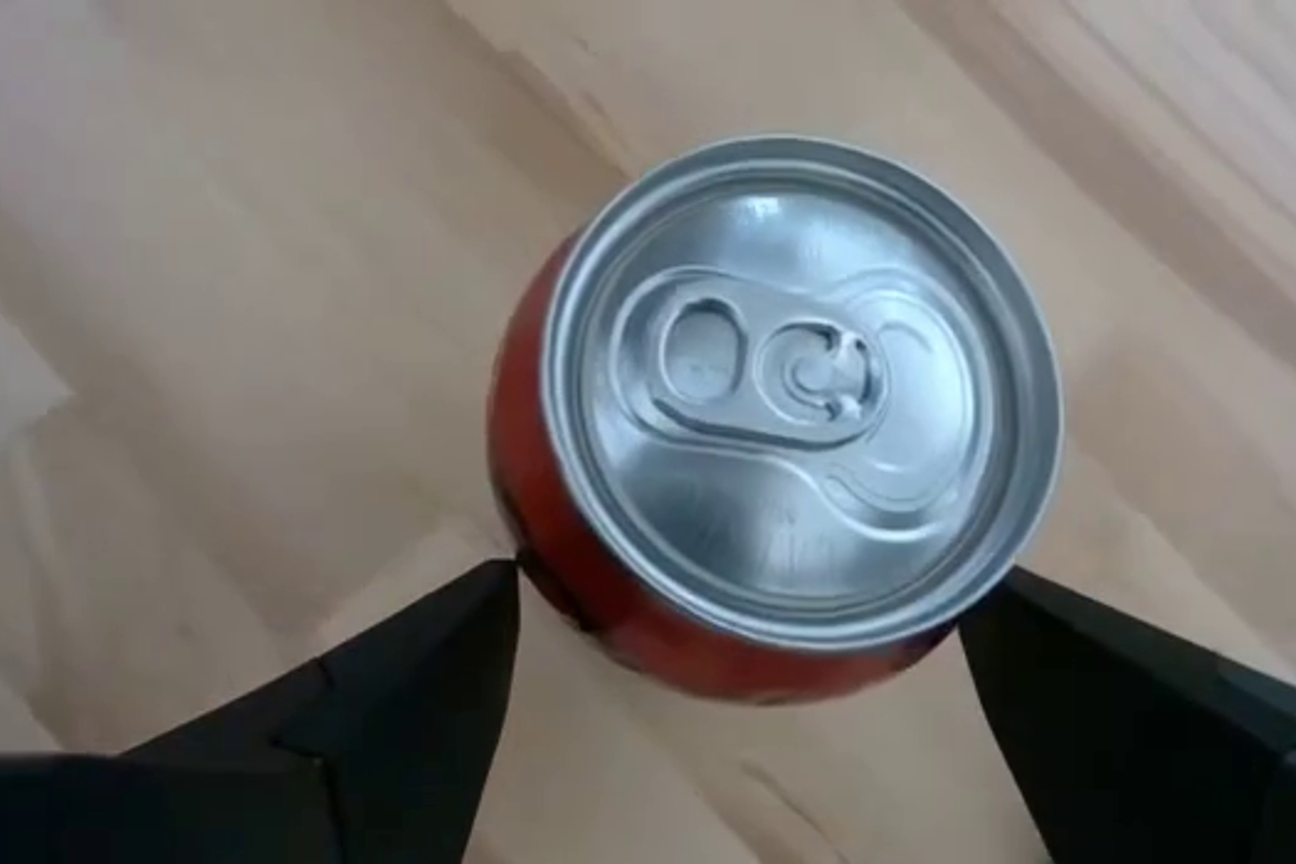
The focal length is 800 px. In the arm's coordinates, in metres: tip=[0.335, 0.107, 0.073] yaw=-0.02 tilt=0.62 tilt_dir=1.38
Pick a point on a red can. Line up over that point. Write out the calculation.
Red can: pixel (791, 381)
Spot straight below the gripper: (748, 584)
Error right in the image: about -0.002 m
Error up in the image: about 0.017 m
Image right, in the arm's axes = (cos(yaw), sin(yaw)) = (cos(-0.02), sin(-0.02)) = (1.000, -0.020)
Image up, in the arm's axes = (-sin(yaw), cos(yaw)) = (0.020, 1.000)
Move = error right * image right + error up * image up = -0.002 * (1.000, -0.020) + 0.017 * (0.020, 1.000) = (-0.002, 0.017) m
New position = tip + move = (0.335, 0.107) + (-0.002, 0.017) = (0.333, 0.124) m
Length of the move = sqrt((-0.002)^2 + 0.017^2) = 0.017 m
Lined up before moving (within 0.02 m)? 0.017 < 0.02, so yes
